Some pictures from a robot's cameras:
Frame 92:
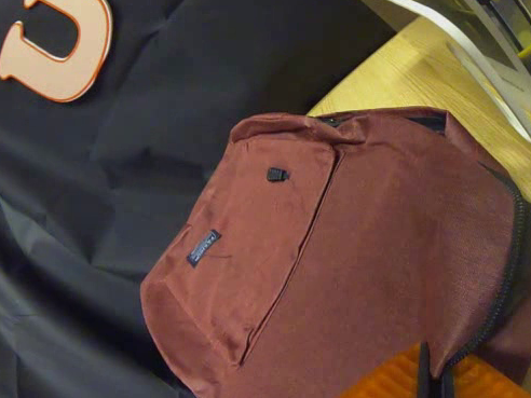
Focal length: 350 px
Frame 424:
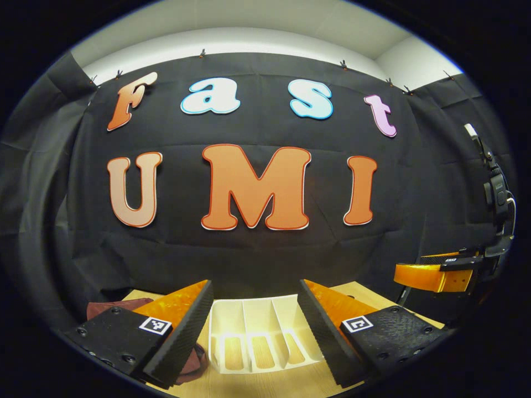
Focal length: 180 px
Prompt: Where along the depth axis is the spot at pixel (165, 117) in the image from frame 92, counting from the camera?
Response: Maybe 59.1 cm.

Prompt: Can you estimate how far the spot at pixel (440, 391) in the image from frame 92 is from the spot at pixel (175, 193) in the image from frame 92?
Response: 64.5 cm or so.

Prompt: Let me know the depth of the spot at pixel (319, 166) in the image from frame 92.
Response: Estimated at 27.8 cm.

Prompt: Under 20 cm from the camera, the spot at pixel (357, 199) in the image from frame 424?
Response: no

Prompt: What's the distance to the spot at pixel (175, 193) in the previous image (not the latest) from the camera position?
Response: Approximately 68.1 cm.

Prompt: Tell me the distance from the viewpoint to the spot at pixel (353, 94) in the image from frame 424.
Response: I'd estimate 44.9 cm.

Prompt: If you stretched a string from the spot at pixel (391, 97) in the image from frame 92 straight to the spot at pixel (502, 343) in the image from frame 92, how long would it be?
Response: It comes to 39.9 cm.

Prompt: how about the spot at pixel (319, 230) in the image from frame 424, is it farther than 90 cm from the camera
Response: no

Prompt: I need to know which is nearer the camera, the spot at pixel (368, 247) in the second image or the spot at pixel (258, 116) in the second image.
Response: The spot at pixel (258, 116) in the second image, it seems.

